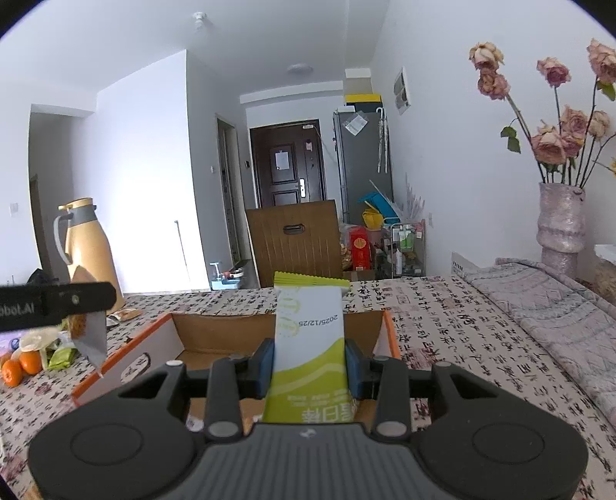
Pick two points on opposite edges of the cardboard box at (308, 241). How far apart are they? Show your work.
Real size ≈ 36.9 cm
Edge pixels: (253, 249), (339, 238)
Apparent size = sqrt((339 - 253)^2 + (249 - 238)^2) = 87 px
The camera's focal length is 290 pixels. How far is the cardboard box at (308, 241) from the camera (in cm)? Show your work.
Distance from the camera = focal length * real size / apparent size = 290 * 36.9 / 87 = 123.0 cm
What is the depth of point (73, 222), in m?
0.528
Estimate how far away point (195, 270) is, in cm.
280.7
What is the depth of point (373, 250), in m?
2.053
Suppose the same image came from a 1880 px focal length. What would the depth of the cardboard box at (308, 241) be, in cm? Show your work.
Distance from the camera = focal length * real size / apparent size = 1880 * 36.9 / 87 = 797.4 cm
